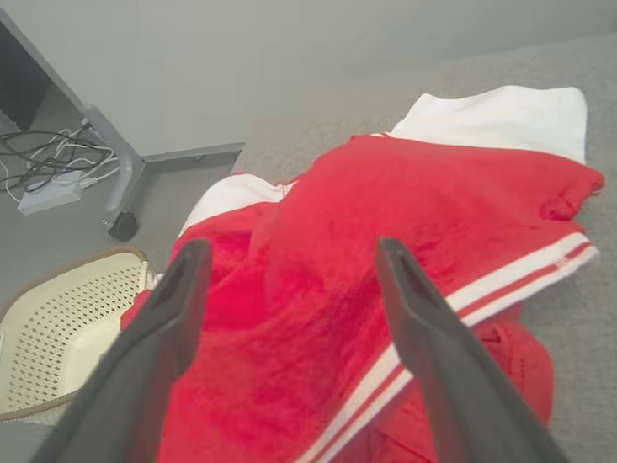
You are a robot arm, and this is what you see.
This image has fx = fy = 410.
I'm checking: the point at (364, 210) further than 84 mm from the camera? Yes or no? yes
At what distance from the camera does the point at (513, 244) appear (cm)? 16.8 cm
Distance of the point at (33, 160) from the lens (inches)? 45.2 in
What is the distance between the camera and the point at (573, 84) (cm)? 28.2 cm
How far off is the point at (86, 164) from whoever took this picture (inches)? 41.3 in
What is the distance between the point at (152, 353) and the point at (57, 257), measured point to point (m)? 0.968 m
